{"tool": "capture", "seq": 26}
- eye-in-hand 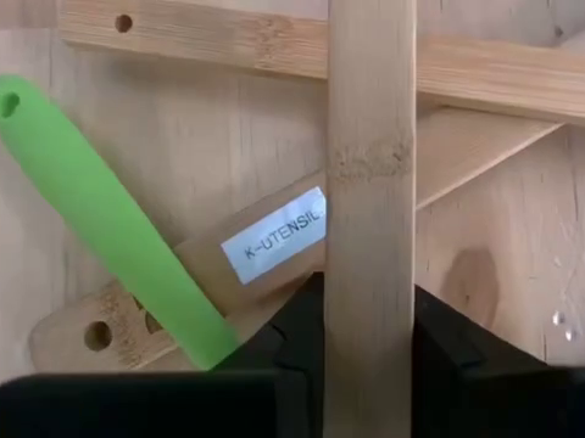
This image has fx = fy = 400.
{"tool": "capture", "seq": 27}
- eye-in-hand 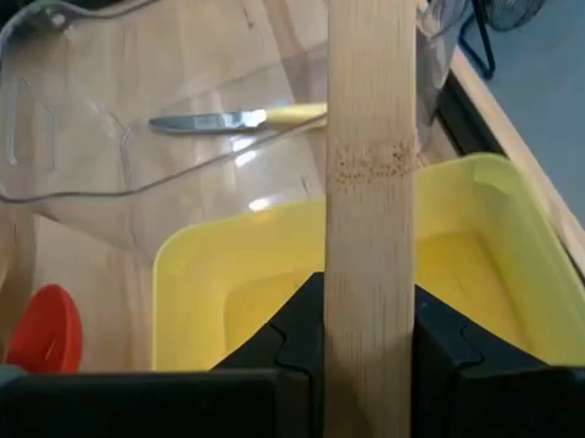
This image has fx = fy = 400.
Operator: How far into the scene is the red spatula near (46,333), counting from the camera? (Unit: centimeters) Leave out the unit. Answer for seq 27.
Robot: 23.9
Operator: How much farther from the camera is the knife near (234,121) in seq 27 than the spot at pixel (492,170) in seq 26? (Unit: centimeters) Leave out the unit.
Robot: 22.4
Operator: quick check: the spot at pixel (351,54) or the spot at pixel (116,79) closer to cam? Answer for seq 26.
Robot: spot at pixel (351,54)
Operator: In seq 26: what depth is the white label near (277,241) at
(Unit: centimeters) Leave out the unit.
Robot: 10.5
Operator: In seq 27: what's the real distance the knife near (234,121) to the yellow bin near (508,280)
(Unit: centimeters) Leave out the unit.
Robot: 24.0
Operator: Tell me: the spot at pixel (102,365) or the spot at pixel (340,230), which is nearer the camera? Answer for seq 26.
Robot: spot at pixel (340,230)
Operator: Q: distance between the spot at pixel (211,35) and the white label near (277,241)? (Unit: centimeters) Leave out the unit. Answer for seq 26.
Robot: 5.8
